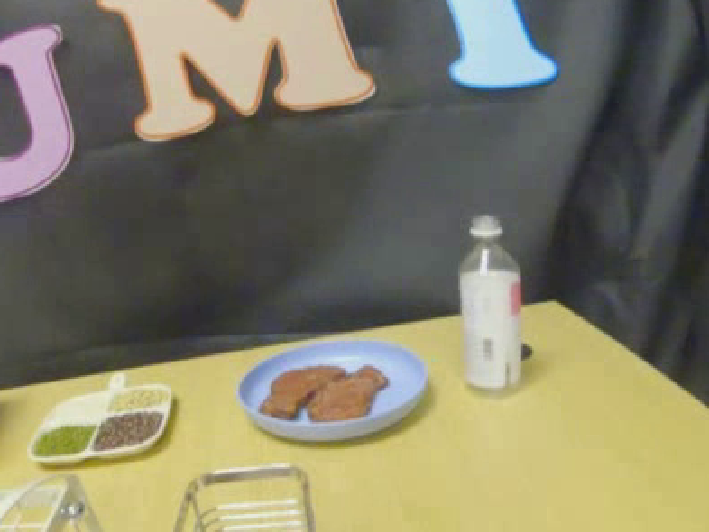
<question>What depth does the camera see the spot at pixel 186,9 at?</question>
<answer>roughly 790 millimetres</answer>
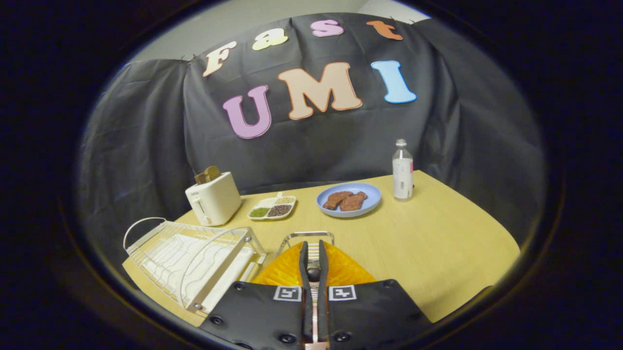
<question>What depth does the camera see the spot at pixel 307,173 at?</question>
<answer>roughly 805 millimetres</answer>
